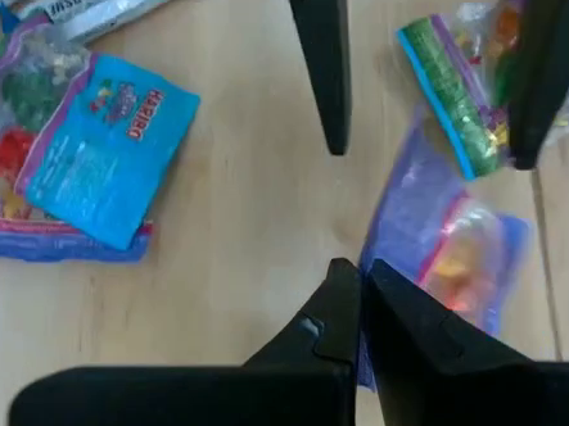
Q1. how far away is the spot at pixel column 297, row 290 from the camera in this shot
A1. About 16 cm.

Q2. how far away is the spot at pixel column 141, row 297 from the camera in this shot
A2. About 17 cm.

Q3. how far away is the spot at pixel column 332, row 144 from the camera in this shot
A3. About 11 cm.

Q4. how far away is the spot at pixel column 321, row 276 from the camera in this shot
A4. About 16 cm.

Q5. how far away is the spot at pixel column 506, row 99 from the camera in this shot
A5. About 16 cm.

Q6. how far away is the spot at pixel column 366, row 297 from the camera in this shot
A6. About 9 cm.

